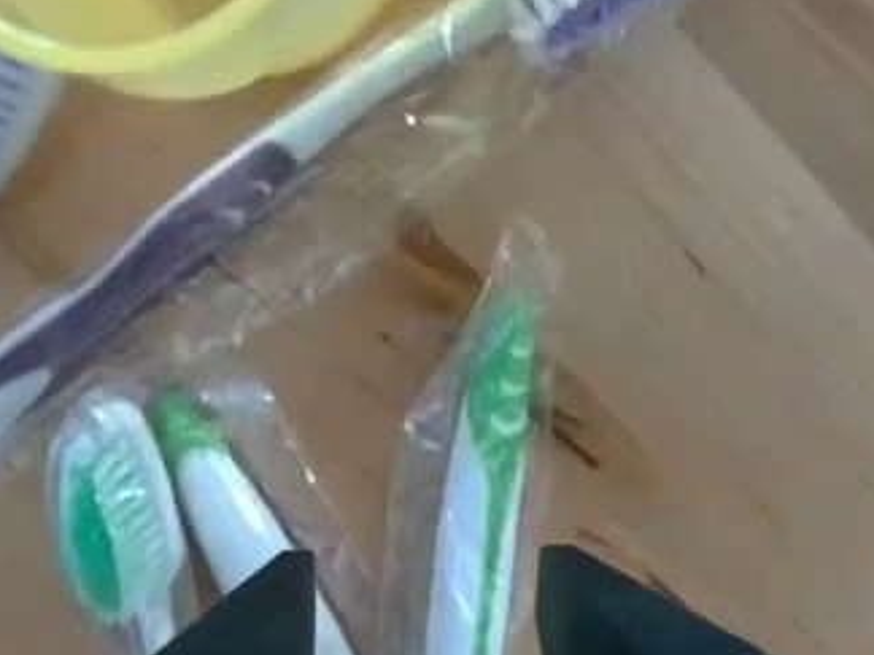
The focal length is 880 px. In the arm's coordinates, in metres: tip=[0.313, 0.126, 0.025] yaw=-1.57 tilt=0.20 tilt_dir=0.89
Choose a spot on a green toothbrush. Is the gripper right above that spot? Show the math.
Green toothbrush: pixel (481, 526)
Spot straight below the gripper: (454, 510)
Error right in the image ≈ 0.004 m
Error up in the image ≈ -0.002 m
Image right, in the arm's axes = (cos(yaw), sin(yaw)) = (cos(-1.57), sin(-1.57)) = (0.001, -1.000)
Image up, in the arm's axes = (-sin(yaw), cos(yaw)) = (1.000, 0.001)
Move = error right * image right + error up * image up = 0.004 * (0.001, -1.000) + (-0.002) * (1.000, 0.001) = (-0.002, -0.004) m
Goal = tip + move = (0.313, 0.126) + (-0.002, -0.004) = (0.311, 0.122) m
Distance to move = sqrt((-0.002)^2 + (-0.004)^2) = 0.004 m
Lined up (within 0.02 m)? 0.004 < 0.02, so yes
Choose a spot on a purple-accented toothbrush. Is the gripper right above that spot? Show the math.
Purple-accented toothbrush: pixel (152, 284)
Spot straight below the gripper: (454, 510)
Error right in the image ≈ -0.046 m
Error up in the image ≈ 0.034 m
Image right, in the arm's axes = (cos(yaw), sin(yaw)) = (cos(-1.57), sin(-1.57)) = (0.001, -1.000)
Image up, in the arm's axes = (-sin(yaw), cos(yaw)) = (1.000, 0.001)
Move = error right * image right + error up * image up = -0.046 * (0.001, -1.000) + 0.034 * (1.000, 0.001) = (0.034, 0.046) m
Goal = tip + move = (0.313, 0.126) + (0.034, 0.046) = (0.347, 0.172) m
Distance to move = sqrt(0.034^2 + 0.046^2) = 0.057 m
Lined up (within 0.02 m)? 0.057 >= 0.02, so no
